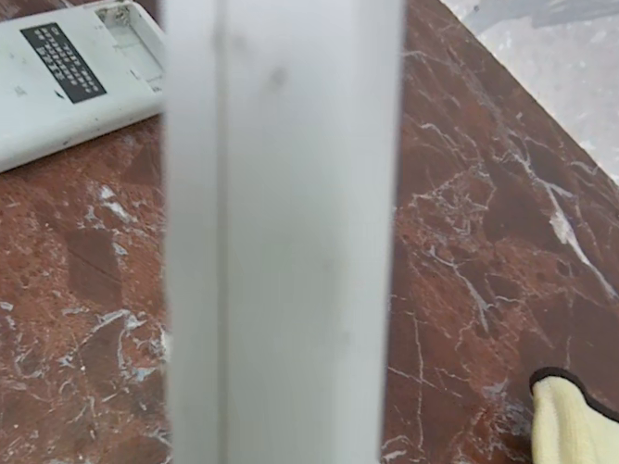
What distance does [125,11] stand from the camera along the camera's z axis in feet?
0.99

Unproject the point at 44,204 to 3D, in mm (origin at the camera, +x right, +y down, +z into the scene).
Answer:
(-104, -9, 240)

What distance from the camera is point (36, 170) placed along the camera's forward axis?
247mm

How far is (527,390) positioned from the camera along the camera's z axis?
0.33 meters

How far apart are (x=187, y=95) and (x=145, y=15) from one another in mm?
281

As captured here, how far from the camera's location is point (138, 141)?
282mm

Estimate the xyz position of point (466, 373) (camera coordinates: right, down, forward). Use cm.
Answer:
(7.7, 6.8, 31.4)

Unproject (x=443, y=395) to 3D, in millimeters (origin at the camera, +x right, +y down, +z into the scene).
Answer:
(63, 75, 299)

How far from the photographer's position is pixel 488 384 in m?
0.32

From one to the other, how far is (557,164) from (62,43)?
13.85 inches

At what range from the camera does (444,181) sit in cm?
38.8

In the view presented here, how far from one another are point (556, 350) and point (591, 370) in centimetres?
2.8

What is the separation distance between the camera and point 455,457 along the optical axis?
11.11 inches

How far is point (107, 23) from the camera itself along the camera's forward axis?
294 millimetres

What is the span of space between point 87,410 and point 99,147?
111 mm

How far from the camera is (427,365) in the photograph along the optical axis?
303 millimetres
